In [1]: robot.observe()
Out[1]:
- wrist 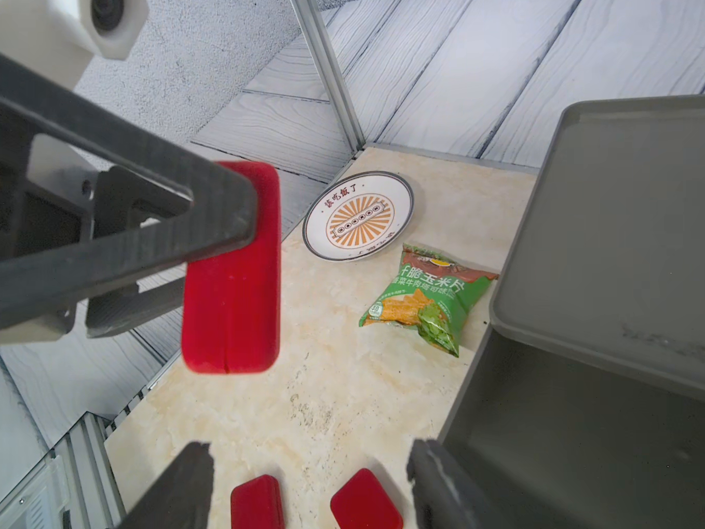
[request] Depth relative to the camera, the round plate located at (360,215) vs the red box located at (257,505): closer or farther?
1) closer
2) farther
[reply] 2) farther
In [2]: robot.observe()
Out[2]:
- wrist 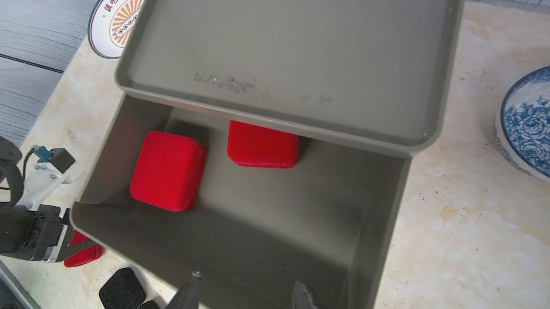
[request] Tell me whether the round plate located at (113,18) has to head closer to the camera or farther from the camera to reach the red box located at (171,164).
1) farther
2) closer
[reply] 2) closer
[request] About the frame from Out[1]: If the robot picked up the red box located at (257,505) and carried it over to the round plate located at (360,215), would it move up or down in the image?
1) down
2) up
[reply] 2) up
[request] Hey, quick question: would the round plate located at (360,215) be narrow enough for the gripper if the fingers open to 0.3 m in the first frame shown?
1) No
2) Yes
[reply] 2) Yes
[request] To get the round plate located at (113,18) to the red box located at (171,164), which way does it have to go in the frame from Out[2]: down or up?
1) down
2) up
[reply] 1) down
